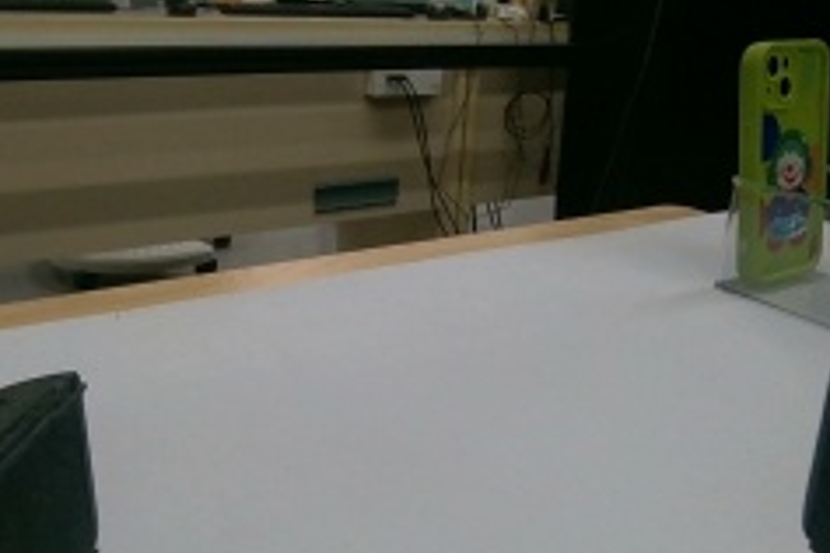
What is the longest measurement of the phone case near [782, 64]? 0.148 m.
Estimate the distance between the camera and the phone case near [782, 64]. 0.462 m.
